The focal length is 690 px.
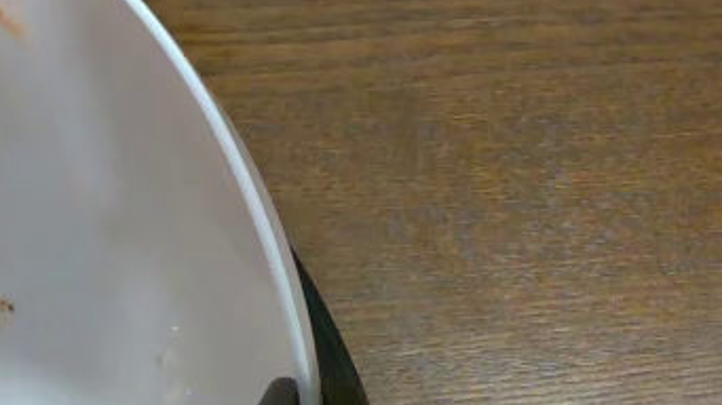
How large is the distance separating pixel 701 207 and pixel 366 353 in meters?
0.11

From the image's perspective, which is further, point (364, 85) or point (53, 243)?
point (364, 85)

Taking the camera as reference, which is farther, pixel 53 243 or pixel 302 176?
pixel 302 176

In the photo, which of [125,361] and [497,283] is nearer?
[125,361]

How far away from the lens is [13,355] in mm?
141

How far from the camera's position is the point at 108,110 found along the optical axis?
0.13 m

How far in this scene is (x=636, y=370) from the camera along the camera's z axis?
198 millimetres

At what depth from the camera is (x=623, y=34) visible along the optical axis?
0.20 m

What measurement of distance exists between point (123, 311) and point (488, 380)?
104mm

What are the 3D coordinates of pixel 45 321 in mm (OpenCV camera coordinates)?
(-65, 25, 138)

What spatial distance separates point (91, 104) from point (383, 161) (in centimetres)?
8.4

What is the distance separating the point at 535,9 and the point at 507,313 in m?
0.09

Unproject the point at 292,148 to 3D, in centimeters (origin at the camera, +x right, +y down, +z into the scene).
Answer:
(-1.9, -1.5, 18.8)

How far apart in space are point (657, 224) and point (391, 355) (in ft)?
0.28

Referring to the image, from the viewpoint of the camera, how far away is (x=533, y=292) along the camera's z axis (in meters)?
0.20

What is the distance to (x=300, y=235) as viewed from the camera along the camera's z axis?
0.19 metres

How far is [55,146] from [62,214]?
14mm

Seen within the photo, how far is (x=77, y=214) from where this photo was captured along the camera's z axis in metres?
0.13

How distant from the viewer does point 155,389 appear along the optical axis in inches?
5.10

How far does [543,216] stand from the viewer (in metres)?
0.20

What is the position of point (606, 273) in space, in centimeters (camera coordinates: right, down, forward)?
(6.9, 2.0, 19.9)
